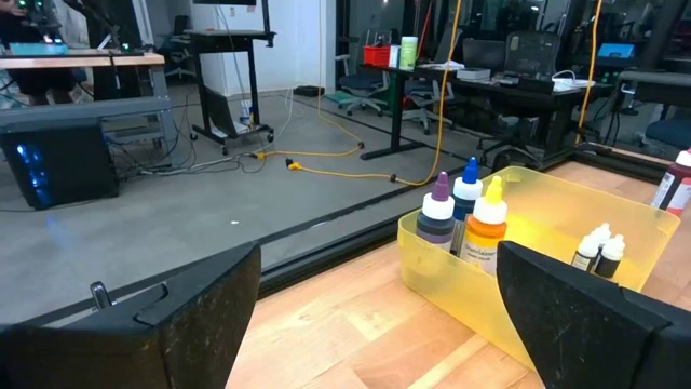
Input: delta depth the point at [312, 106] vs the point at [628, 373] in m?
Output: 4.31
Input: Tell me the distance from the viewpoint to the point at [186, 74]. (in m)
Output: 3.95
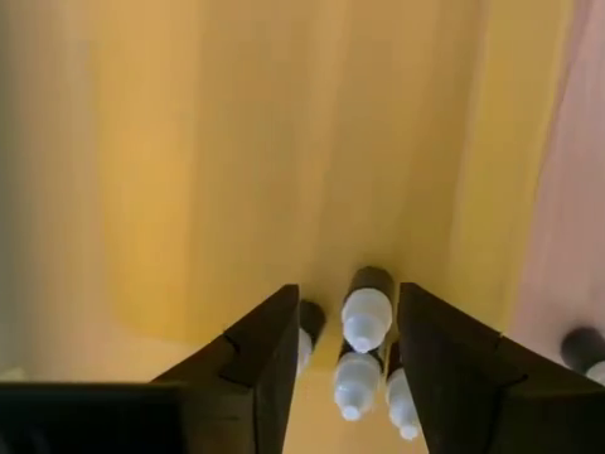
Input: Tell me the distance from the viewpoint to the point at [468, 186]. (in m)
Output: 0.16
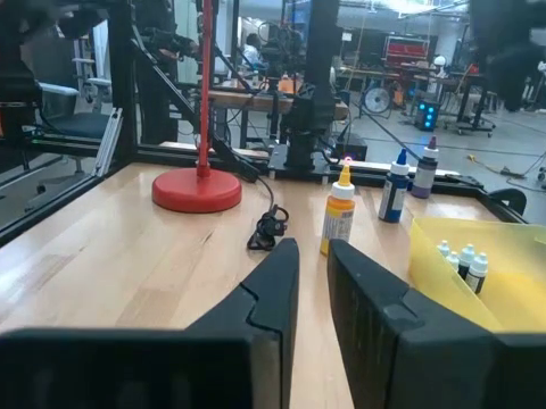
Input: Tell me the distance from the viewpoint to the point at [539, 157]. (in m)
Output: 3.55
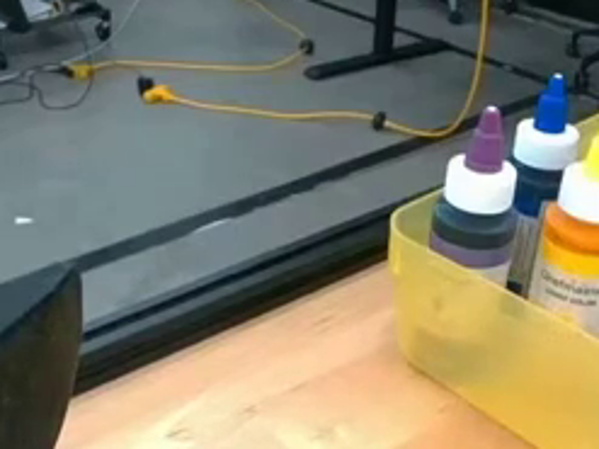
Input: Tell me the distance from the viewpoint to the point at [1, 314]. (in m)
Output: 0.09
